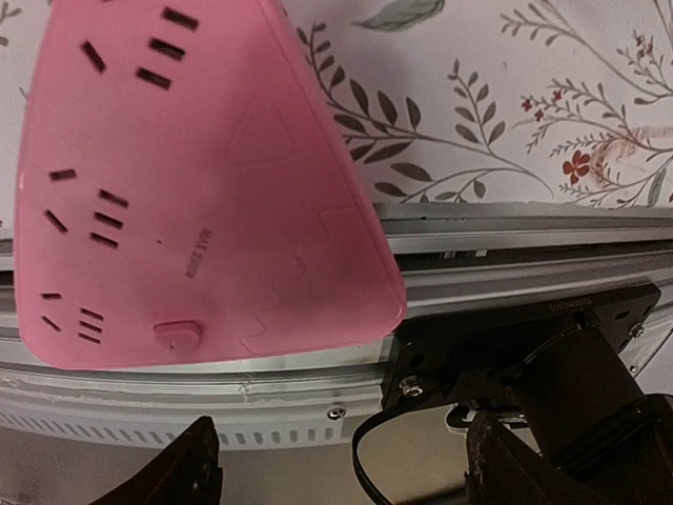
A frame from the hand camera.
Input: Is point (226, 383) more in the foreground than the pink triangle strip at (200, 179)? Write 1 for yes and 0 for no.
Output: 0
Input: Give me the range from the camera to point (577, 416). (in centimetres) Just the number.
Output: 12.5
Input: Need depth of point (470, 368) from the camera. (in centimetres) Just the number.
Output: 18.0
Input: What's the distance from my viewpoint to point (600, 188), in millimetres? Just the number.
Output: 127
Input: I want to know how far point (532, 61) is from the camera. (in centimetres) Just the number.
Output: 9.2
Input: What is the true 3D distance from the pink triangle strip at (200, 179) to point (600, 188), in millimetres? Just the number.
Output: 156
